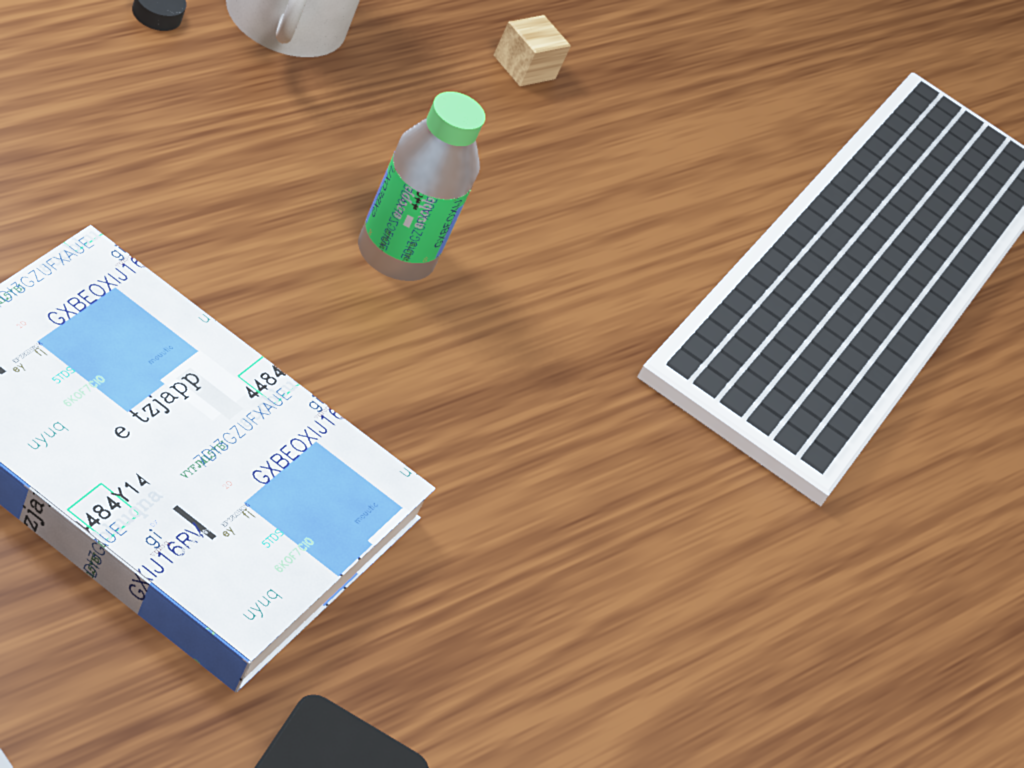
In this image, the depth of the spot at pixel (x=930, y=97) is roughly 1.63 m.
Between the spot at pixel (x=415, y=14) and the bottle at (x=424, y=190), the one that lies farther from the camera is the spot at pixel (x=415, y=14).
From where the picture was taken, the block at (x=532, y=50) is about 1.48 m away.
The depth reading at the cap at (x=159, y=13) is 1.40 m.
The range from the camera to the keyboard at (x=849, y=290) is 1.45 m.
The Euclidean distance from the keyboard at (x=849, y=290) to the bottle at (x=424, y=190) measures 0.31 m.
